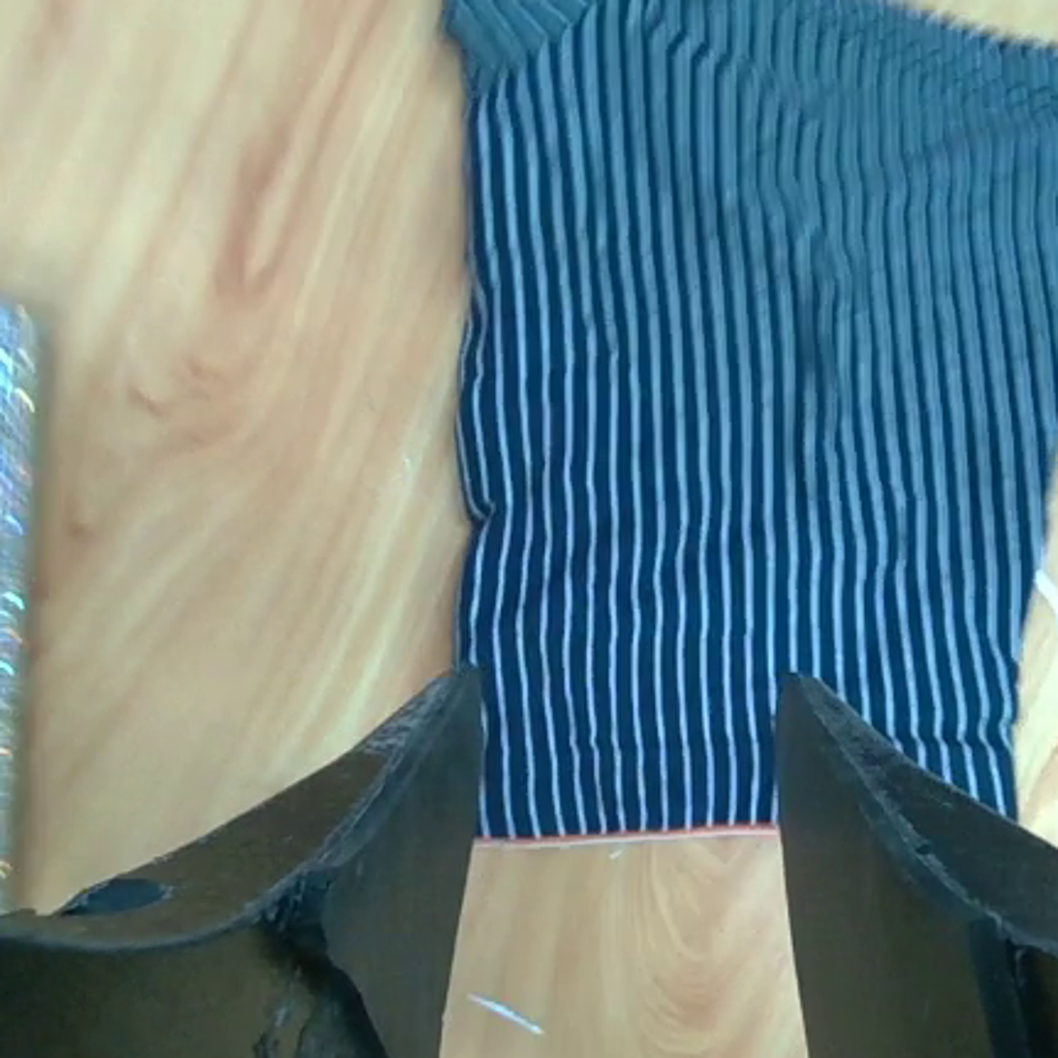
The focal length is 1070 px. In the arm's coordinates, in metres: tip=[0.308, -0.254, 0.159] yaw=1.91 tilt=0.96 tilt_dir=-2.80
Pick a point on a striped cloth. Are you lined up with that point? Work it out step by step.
Striped cloth: at (796, 177)
Spot straight below the gripper: (625, 669)
Gap right in the image ≈ 0.048 m
Gap up in the image ≈ 0.143 m
Image right, in the arm's axes = (cos(yaw), sin(yaw)) = (cos(1.91), sin(1.91)) = (-0.333, 0.943)
Image up, in the arm's axes = (-sin(yaw), cos(yaw)) = (-0.943, -0.333)
Move = gap right · image right + gap up · image up = 0.048 · (-0.333, 0.943) + 0.143 · (-0.943, -0.333) = (-0.151, -0.002) m
Target = tip + move = (0.308, -0.254) + (-0.151, -0.002) = (0.157, -0.256) m
Length of the move = √((-0.151)² + (-0.002)²) = 0.151 m
Lined up (within 0.02 m)? 0.151 ≥ 0.02, so no
